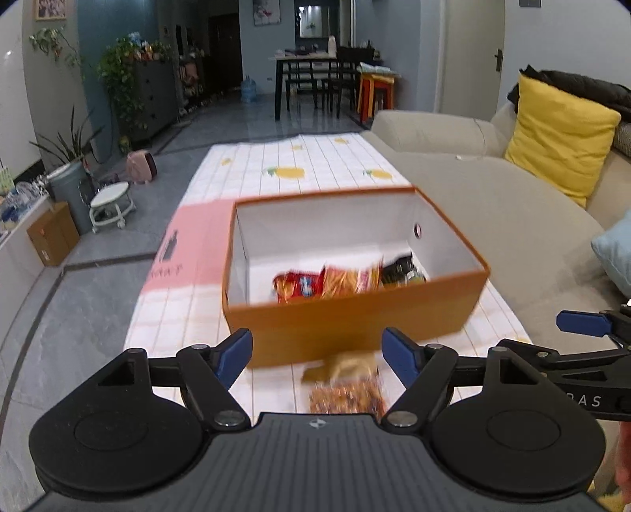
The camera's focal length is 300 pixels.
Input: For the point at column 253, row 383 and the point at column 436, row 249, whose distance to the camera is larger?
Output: the point at column 436, row 249
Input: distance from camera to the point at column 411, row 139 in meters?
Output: 0.999 m
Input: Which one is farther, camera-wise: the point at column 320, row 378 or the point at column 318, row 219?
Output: the point at column 318, row 219
